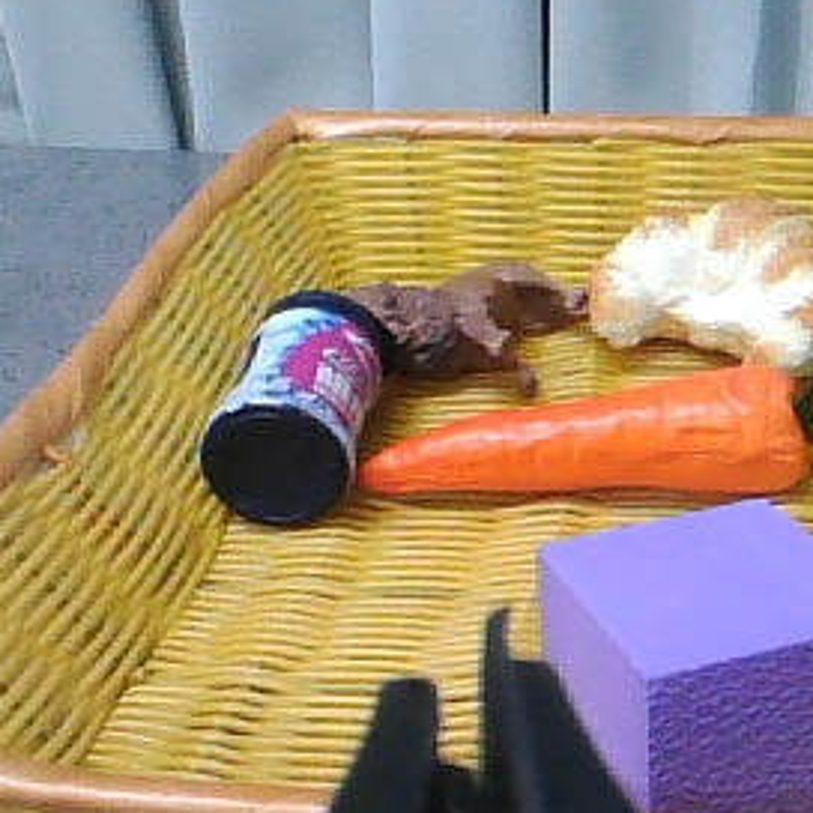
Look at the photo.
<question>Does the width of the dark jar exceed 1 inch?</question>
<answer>yes</answer>
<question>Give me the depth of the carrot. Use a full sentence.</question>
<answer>The carrot has a depth from the camera of 18.0 inches.</answer>
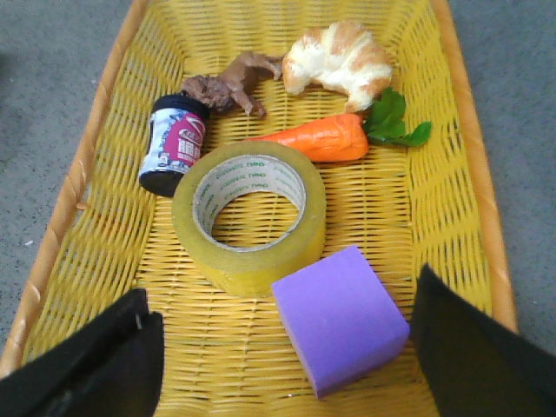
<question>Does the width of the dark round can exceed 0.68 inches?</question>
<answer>yes</answer>
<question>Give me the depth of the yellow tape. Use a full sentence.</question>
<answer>The yellow tape has a depth from the camera of 13.0 inches.</answer>
